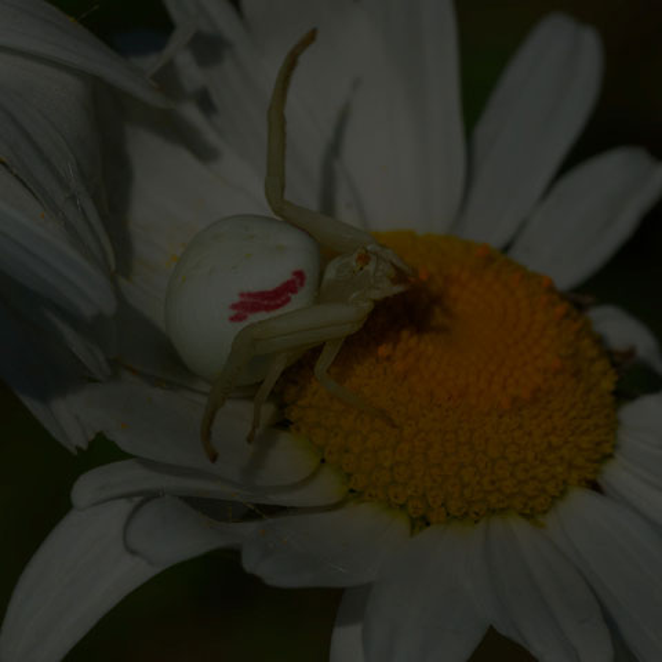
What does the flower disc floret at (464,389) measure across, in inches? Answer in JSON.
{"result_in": 0.6}
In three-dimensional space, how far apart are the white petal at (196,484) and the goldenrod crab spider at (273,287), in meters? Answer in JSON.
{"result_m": 0.011}
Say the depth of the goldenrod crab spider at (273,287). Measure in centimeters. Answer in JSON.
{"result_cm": 7.3}
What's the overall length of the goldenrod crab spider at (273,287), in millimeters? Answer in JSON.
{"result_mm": 21}
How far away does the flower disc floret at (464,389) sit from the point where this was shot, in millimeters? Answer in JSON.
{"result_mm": 75}
